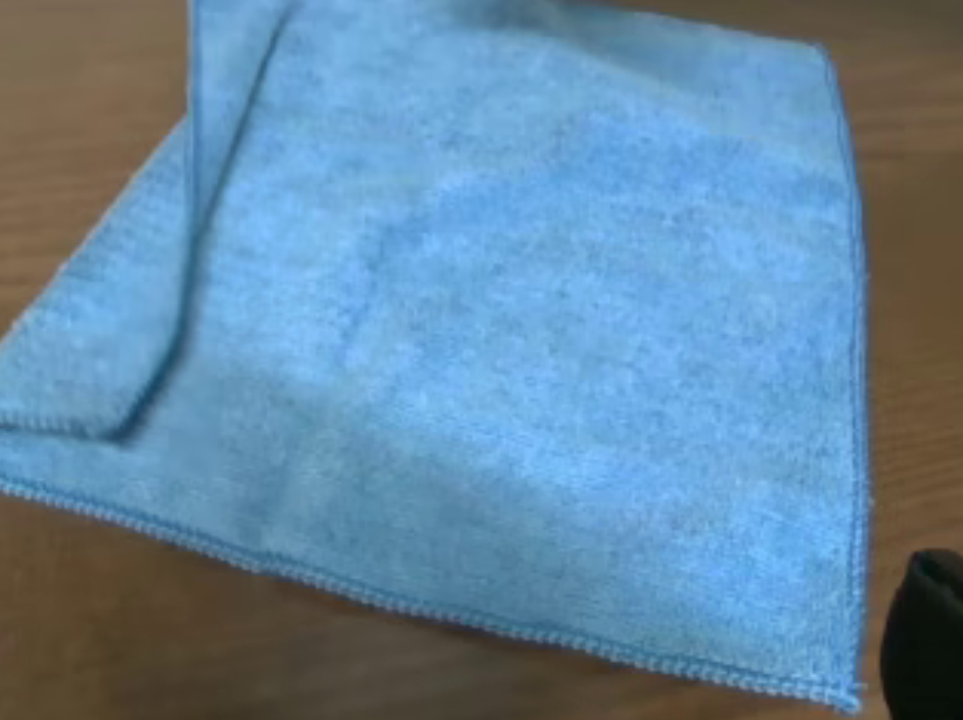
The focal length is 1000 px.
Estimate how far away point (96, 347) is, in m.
0.297
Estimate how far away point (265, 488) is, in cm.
26.7
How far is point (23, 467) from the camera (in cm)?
26.8
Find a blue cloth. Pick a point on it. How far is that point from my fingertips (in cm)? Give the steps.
Where the fingertips would meet: pixel (412, 599), depth ~ 9.5 cm
Blue cloth: pixel (430, 356), depth ~ 30.4 cm
Forward = object depth - fingertip depth = 30.4 - 9.5 = 20.9 cm
Right of the fingertips ~ 0.4 cm
Down from the fingertips ~ 0.0 cm
Distance = sqrt(forward**2 + right**2 + down**2) = sqrt(20.9**2 + 0.4**2 + 0.0**2) = 20.9 cm
